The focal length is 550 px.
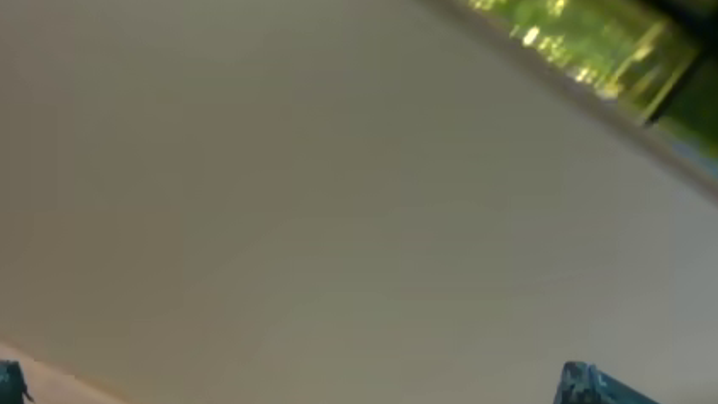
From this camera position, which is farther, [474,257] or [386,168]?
[474,257]

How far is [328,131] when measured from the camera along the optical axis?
74.7 cm

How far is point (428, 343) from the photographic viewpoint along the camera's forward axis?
87.2 cm

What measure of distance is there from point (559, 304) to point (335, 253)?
1.150 ft

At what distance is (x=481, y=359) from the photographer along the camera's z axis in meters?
0.891

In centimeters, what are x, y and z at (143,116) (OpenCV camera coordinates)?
(-29.1, -11.6, 71.3)

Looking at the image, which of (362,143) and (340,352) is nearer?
(362,143)

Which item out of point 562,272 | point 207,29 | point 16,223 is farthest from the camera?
point 562,272

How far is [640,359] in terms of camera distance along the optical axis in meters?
0.921

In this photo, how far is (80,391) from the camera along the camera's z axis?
833 millimetres

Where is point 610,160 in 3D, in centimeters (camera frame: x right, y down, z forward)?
(34.4, -5.8, 80.5)

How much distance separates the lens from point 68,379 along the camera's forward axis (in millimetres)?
836

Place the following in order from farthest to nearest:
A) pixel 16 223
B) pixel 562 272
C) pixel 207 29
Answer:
pixel 562 272
pixel 16 223
pixel 207 29

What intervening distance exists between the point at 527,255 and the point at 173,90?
554mm

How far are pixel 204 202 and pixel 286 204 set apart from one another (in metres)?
0.115

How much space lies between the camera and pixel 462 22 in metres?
0.722

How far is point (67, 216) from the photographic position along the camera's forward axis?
74.5 centimetres

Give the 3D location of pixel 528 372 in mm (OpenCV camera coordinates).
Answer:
(264, 269, 909)

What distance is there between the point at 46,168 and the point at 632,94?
2684mm

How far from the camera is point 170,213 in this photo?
29.91 inches

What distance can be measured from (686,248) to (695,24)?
7.334 feet

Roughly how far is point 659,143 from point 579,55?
2.044 meters

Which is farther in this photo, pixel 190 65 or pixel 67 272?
pixel 67 272
